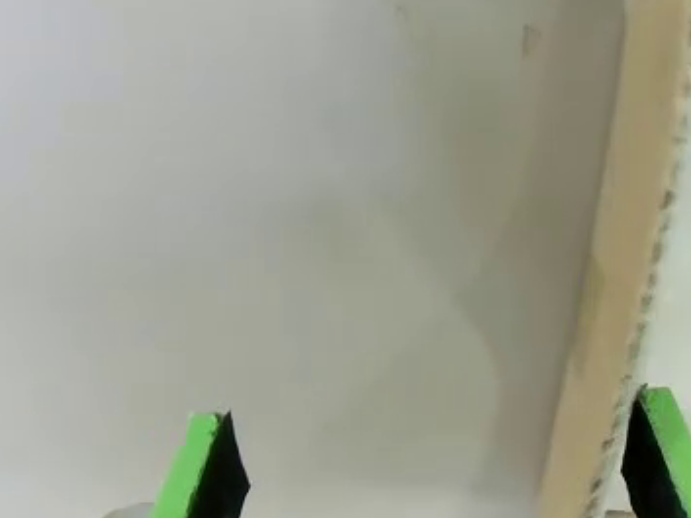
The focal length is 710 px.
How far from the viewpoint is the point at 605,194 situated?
0.278m

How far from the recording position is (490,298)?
0.313 m

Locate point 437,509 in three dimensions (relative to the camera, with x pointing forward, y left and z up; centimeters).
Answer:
(35.5, -4.7, -13.1)

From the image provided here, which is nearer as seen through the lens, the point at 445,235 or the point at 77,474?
the point at 445,235

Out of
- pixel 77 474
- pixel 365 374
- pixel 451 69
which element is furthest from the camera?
pixel 77 474

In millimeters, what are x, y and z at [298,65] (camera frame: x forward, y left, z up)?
(295, 20, 82)

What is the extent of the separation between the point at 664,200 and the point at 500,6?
0.182 meters

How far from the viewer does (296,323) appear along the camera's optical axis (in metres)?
0.333

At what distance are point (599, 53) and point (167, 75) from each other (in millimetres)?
189

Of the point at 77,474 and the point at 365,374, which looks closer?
the point at 365,374

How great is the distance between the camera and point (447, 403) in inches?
13.13

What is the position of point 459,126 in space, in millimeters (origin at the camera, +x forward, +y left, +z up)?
(292, -48, 56)

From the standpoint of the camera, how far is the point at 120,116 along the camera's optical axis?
31.7 cm

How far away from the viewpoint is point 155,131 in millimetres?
316

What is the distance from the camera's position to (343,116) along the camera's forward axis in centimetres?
29.9

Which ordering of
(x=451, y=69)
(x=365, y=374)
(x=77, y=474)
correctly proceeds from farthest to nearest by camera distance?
(x=77, y=474) → (x=365, y=374) → (x=451, y=69)

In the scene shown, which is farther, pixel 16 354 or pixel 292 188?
pixel 16 354

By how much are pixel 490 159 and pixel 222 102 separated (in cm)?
12.0

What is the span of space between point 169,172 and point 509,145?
15.4 cm

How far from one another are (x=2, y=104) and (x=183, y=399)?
17.7cm

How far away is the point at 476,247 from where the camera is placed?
0.307m

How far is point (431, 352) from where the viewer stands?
0.326m

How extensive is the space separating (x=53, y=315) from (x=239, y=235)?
120mm
